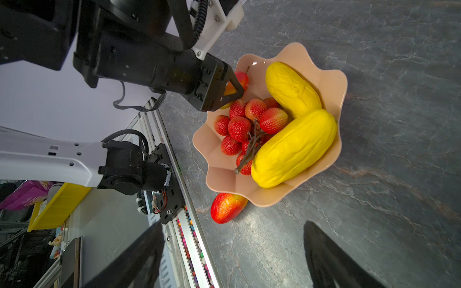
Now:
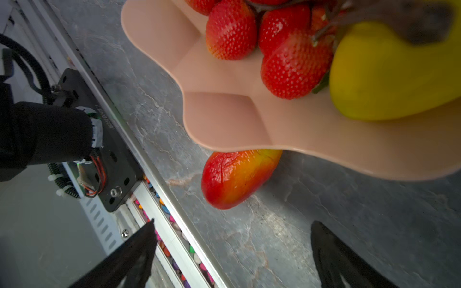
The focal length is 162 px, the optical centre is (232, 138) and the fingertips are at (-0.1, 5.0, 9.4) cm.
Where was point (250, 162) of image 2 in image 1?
[230, 200]
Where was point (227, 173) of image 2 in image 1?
[220, 204]
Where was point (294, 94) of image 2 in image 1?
[245, 174]
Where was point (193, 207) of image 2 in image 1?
[206, 226]
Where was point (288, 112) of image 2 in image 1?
[246, 180]
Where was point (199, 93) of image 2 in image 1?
[215, 167]
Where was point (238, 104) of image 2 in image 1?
[229, 173]
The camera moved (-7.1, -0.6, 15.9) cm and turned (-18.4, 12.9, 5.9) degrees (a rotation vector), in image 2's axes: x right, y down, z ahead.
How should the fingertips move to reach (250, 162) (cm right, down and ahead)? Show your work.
In image 1: (230, 200)
Lens distortion: small
With the camera's turn undone = (230, 200) rotated by (18.4, -12.9, -5.9) degrees = (198, 148)
Disparity in x = 198 - 250 = -52 px
Pixels from centre = 198 - 232 = -34 px
Depth = (focal length * move right - pixels from centre * move ahead) / disparity = (162 * (-7.1) - (-34) * 15.9) / (-52) = (-1150.2 - (-540.6)) / (-52) = -609.6 / (-52) = 11.7 cm
Right of the camera = (x - centre x) * depth / focal length = (250 - 232) * 11.7 / 162 = 1.3 cm
Down from the camera = (y - centre y) * depth / focal length = (162 - 138) * 11.7 / 162 = 1.7 cm
Offset = (right, down, depth) - fingertips = (1.3, 1.7, 11.7) - (-0.1, 5.0, 9.4) = (1.4, -3.3, 2.3) cm
Between the fingers? no
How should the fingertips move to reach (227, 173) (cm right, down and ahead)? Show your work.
In image 1: (220, 204)
Lens distortion: small
With the camera's turn undone = (220, 204) rotated by (18.4, -12.9, -5.9) degrees = (188, 153)
Disparity in x = 188 - 227 = -39 px
Pixels from centre = 188 - 232 = -44 px
Depth = (focal length * move right - pixels from centre * move ahead) / disparity = (162 * (-7.1) - (-44) * 15.9) / (-39) = (-1150.2 - (-699.6)) / (-39) = -450.6 / (-39) = 11.6 cm
Right of the camera: about -0.4 cm
Down from the camera: about 2.3 cm
Offset = (right, down, depth) - fingertips = (-0.4, 2.3, 11.6) - (-0.1, 5.0, 9.4) = (-0.3, -2.7, 2.2) cm
Between the fingers? no
